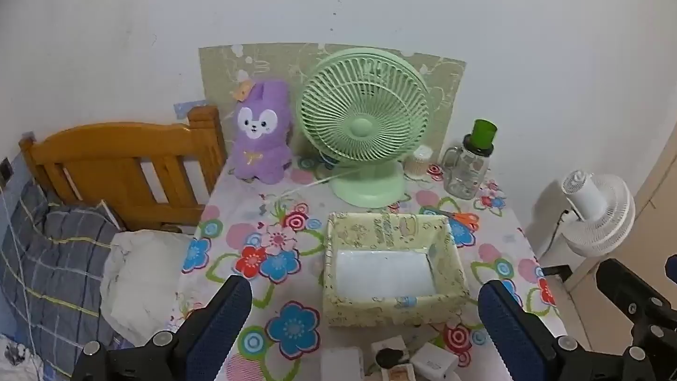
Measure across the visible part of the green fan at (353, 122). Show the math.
Physical size ≈ 21.1 cm
Edge pixels: (297, 103), (418, 145)
Size in pixels = √((418 − 297)² + (145 − 103)²) = 128 px
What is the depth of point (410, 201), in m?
0.633
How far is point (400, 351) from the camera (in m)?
0.363
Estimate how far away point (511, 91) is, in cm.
62.7
